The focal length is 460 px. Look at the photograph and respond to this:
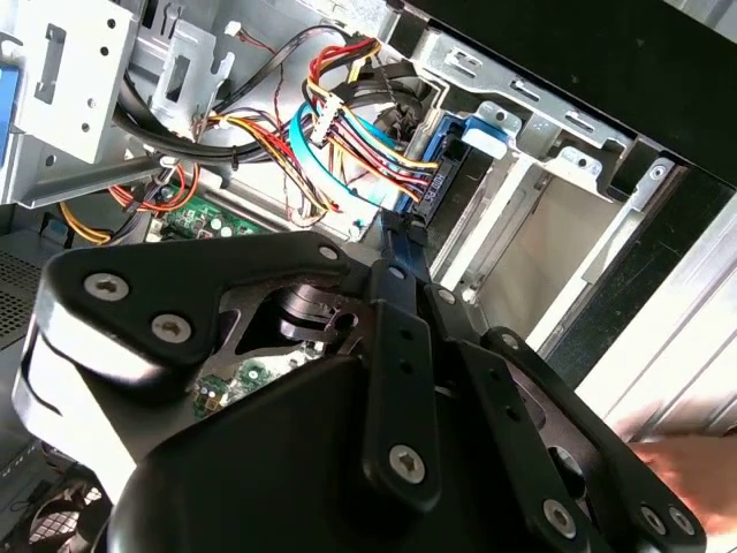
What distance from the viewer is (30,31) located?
0.551 feet

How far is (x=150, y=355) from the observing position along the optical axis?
0.065 meters

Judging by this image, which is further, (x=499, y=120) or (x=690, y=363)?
(x=690, y=363)

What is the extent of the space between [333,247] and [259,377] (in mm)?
298

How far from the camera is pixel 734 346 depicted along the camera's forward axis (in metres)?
0.360

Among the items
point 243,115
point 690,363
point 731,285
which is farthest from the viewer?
point 690,363

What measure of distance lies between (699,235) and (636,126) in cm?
4.7

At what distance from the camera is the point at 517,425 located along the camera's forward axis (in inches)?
3.28

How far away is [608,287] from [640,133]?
56 millimetres

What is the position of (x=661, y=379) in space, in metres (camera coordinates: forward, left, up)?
(0.376, -0.245, -0.088)

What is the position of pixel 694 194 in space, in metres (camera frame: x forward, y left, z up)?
(0.158, -0.115, 0.028)

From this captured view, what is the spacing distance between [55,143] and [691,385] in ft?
1.520

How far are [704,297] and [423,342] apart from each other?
1.173ft

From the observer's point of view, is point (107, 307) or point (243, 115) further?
point (243, 115)

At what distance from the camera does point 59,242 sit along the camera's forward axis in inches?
14.52

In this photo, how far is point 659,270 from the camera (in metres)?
0.167

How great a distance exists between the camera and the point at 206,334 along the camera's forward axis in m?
0.073

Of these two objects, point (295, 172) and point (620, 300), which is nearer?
point (620, 300)

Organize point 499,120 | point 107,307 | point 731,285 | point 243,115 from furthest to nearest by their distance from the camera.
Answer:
point 731,285
point 243,115
point 499,120
point 107,307

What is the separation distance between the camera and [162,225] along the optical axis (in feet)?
1.139

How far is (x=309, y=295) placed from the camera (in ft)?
0.359

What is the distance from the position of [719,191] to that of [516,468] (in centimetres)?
14.2

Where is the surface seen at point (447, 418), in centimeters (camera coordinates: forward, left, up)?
(8.7, -1.5, -2.8)
